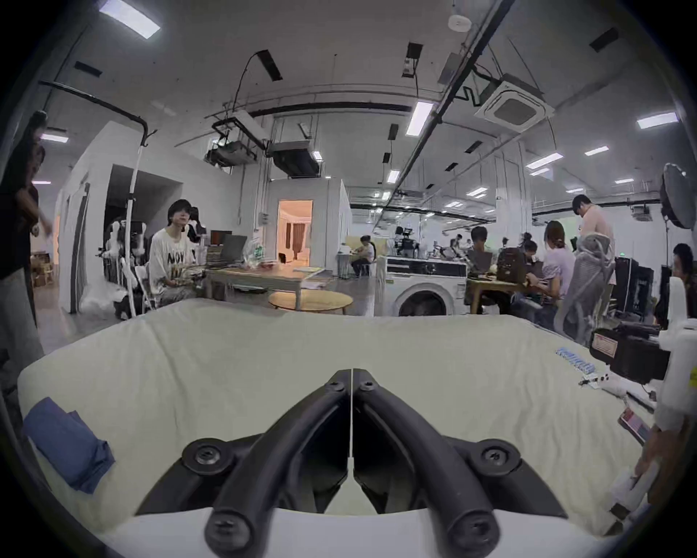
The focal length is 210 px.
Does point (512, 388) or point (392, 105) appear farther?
point (392, 105)

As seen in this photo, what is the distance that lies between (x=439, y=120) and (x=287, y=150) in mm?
3548

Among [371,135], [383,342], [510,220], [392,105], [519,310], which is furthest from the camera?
[371,135]

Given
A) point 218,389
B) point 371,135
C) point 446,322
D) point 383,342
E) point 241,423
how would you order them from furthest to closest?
point 371,135 > point 446,322 > point 383,342 > point 218,389 > point 241,423

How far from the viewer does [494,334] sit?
745mm

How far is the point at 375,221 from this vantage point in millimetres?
7765

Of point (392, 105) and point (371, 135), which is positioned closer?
point (392, 105)

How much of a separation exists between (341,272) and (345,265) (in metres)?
0.254

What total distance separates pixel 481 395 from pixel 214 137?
6.887 m

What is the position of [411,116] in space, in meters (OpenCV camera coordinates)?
(1.145, -3.010, 2.914)

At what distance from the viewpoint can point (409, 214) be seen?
7.602 m

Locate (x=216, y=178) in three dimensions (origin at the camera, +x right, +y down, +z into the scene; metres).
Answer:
(-3.597, -2.764, 4.443)

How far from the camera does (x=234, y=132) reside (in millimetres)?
3903

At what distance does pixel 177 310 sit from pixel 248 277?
0.425 metres

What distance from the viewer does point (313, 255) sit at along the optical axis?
623.8cm

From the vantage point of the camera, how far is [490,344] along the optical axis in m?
0.643

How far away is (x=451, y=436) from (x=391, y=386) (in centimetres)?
19.1

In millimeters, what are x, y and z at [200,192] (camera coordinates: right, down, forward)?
(-3663, -2162, 3964)

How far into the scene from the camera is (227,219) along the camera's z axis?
199.19 inches

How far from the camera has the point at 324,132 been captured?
5.958 m

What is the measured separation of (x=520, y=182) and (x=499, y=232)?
187.6 cm

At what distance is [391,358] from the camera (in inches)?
23.06

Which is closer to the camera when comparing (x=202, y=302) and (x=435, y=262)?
(x=202, y=302)
